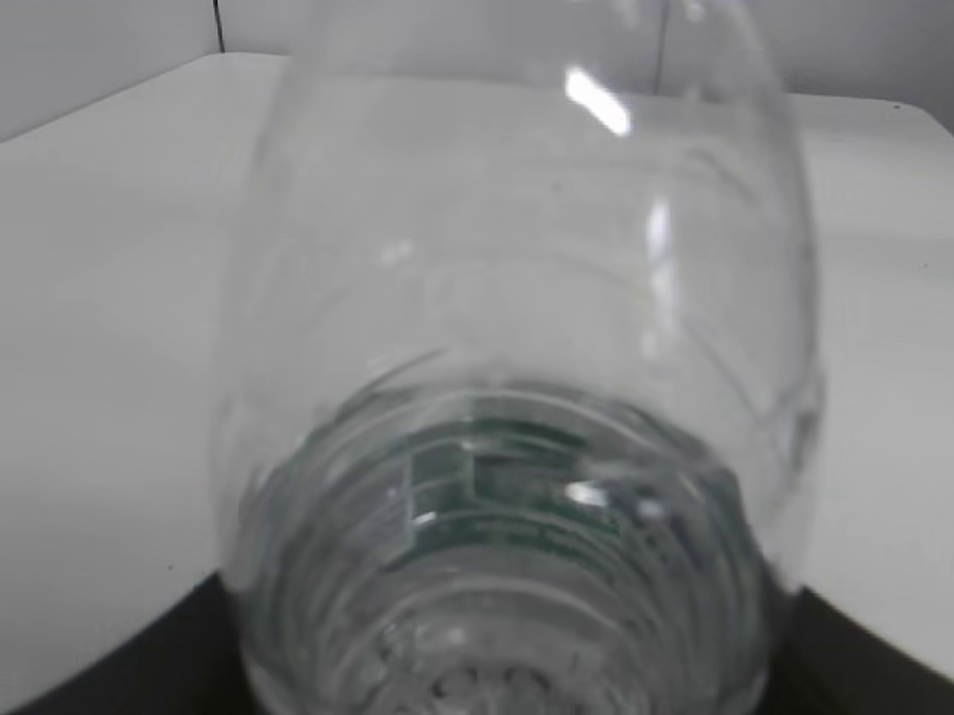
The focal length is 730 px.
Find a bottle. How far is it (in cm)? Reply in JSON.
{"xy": [585, 259], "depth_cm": 31.0}
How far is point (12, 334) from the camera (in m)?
0.253
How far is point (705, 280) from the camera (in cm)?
30.4
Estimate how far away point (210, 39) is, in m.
0.589
